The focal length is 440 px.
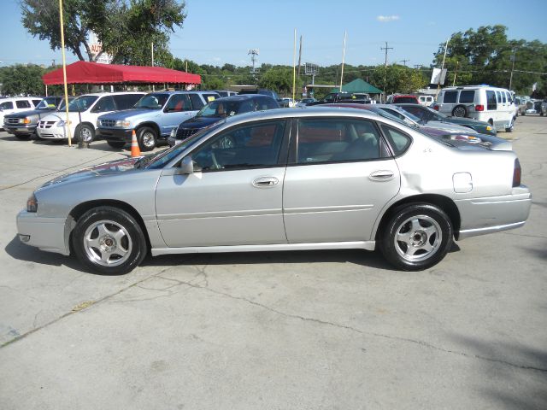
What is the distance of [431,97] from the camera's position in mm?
42562

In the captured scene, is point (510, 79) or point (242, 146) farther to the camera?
point (510, 79)

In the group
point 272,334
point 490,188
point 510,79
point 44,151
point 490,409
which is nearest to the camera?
point 490,409

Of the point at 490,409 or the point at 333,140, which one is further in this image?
the point at 333,140

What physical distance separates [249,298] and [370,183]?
1541mm

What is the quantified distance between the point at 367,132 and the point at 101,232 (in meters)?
2.79

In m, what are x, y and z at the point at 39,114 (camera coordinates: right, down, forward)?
(-9.14, -3.56, 17.11)

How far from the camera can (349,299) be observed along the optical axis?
150 inches

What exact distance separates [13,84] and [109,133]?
205 feet

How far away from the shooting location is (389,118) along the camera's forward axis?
4.38 meters

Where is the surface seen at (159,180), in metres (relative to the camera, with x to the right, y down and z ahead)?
(-1.09, -0.23, 4.18)

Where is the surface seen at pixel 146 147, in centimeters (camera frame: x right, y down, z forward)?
(-385, -175, 1328)

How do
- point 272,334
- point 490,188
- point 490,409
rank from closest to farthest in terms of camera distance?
point 490,409 < point 272,334 < point 490,188

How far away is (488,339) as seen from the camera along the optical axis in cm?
315

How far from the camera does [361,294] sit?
12.8 ft

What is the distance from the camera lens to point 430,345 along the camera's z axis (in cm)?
309

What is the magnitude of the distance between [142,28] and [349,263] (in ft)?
99.4

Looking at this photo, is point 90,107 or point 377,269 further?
point 90,107

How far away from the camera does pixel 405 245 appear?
430cm

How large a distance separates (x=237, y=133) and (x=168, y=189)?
85 centimetres

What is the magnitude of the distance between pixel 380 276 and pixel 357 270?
9.7 inches

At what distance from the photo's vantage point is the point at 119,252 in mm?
4348

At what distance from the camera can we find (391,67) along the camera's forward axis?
2832 inches
